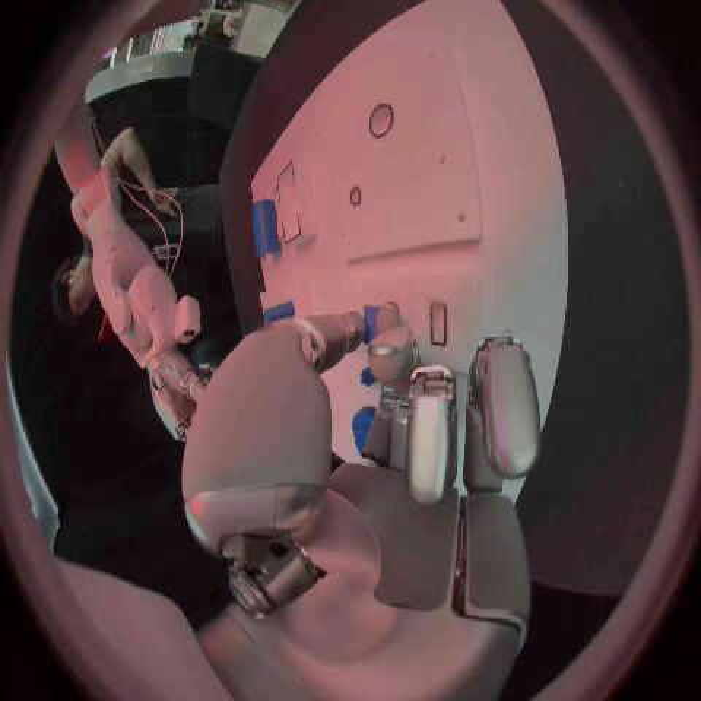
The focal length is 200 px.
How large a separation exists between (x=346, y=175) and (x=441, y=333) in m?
0.128

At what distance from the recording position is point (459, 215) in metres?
0.098

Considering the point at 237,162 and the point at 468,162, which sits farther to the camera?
the point at 237,162

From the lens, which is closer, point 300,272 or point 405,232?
point 405,232

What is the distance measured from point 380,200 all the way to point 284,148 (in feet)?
0.584

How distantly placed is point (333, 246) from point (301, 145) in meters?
0.109

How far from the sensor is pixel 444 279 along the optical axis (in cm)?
12.0

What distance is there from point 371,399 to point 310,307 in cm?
11.5

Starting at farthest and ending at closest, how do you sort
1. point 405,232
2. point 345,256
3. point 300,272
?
1. point 300,272
2. point 345,256
3. point 405,232

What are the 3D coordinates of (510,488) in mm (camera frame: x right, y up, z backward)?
(138, -98, -128)

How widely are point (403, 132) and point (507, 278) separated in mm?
101

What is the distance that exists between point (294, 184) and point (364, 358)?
178 mm

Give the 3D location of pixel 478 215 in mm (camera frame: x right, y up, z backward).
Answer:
(70, 61, -91)

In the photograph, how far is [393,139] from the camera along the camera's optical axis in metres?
0.108

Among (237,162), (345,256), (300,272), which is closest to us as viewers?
(345,256)

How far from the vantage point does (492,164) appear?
0.253 feet

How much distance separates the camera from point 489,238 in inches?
3.66

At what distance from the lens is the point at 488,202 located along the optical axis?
0.284 feet

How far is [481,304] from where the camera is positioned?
108 millimetres

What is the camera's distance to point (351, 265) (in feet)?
0.577

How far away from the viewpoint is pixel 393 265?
14.5cm

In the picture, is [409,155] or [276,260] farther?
[276,260]

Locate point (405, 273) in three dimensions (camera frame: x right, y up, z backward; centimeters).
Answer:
(3.7, 4.5, -14.0)
